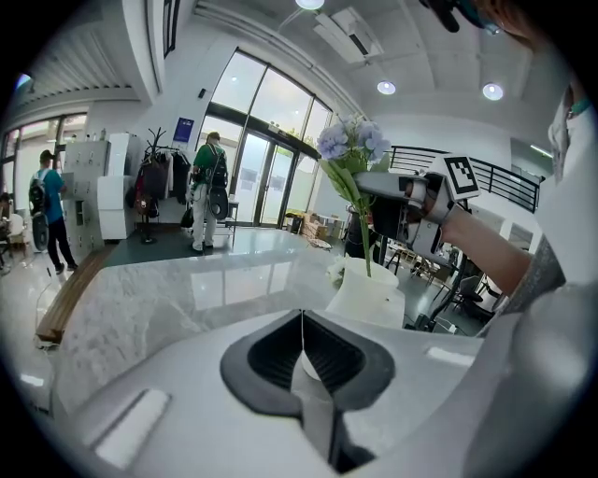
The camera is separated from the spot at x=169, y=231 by 82.5 inches.
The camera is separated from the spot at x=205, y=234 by 77.8 inches.
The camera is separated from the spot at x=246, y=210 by 135.6 inches.
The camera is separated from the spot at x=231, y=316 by 12.2 inches.
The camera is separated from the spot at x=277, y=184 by 145.8 inches.
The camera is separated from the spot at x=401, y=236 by 8.1 inches.
